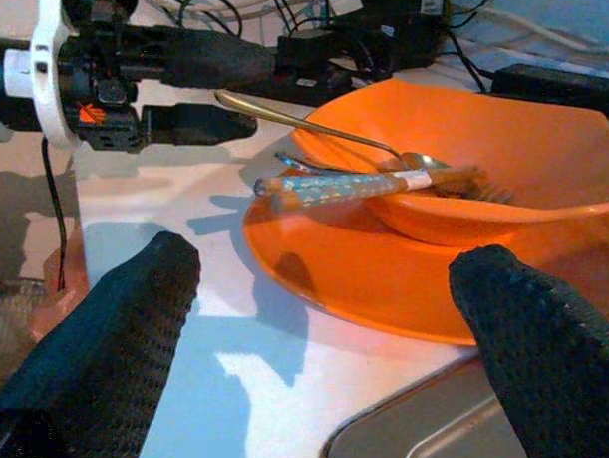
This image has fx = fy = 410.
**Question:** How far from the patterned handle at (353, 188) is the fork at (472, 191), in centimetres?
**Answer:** It comes to 13.3 centimetres.

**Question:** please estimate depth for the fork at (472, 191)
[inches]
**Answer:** The depth is 10.0 inches.

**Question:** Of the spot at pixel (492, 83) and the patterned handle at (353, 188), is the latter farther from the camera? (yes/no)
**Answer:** No.

